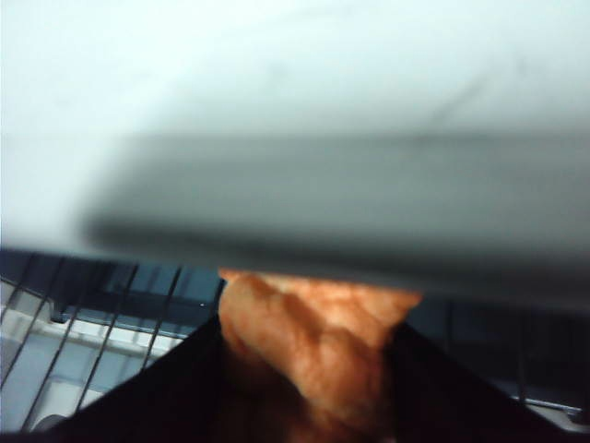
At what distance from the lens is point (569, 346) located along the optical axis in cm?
17.4

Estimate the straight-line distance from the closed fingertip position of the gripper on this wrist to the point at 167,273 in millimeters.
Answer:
163

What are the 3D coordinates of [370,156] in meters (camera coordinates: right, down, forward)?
(0.010, -0.010, 0.064)

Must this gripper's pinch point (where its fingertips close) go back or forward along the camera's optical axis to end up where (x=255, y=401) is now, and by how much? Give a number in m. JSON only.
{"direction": "back", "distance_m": 0.030}

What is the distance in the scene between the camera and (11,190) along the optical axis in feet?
0.28

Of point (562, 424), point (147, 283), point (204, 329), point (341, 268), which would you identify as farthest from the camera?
point (147, 283)

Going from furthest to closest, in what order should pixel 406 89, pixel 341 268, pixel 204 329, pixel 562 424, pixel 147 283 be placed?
pixel 147 283 > pixel 562 424 > pixel 204 329 > pixel 341 268 > pixel 406 89

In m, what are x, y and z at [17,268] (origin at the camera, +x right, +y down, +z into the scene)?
(-0.146, 0.025, 0.214)

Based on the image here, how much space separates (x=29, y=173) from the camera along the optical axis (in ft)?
0.27

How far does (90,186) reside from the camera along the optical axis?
0.08 metres

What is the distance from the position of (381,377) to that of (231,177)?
5.4 cm

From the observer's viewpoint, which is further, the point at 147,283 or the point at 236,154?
the point at 147,283

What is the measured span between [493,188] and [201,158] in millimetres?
46

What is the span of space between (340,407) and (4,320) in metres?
0.21

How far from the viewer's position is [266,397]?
0.09m

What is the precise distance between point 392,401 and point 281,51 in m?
0.08

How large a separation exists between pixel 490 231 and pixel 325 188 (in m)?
0.03

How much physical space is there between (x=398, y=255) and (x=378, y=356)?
3.2cm

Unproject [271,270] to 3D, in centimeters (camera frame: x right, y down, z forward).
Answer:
(-0.6, 1.0, 8.2)

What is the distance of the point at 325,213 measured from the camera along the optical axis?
70 mm

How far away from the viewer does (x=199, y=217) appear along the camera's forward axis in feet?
0.25

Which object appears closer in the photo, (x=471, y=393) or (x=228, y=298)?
(x=471, y=393)

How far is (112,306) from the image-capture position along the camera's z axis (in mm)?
237

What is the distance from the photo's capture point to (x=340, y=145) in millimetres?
64

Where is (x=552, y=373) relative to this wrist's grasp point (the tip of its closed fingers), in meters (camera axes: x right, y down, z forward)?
(0.100, 0.032, 0.045)

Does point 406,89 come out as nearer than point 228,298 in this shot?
Yes

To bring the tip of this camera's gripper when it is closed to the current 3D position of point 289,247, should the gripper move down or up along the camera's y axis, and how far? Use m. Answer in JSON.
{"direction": "up", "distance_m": 0.025}
